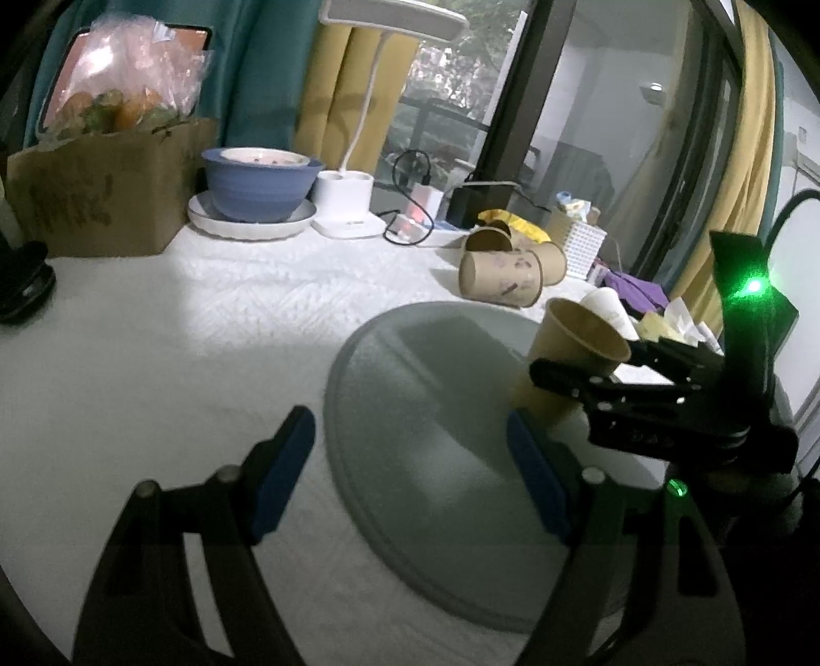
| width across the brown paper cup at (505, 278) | 2 inches |
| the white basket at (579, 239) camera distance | 21 inches |
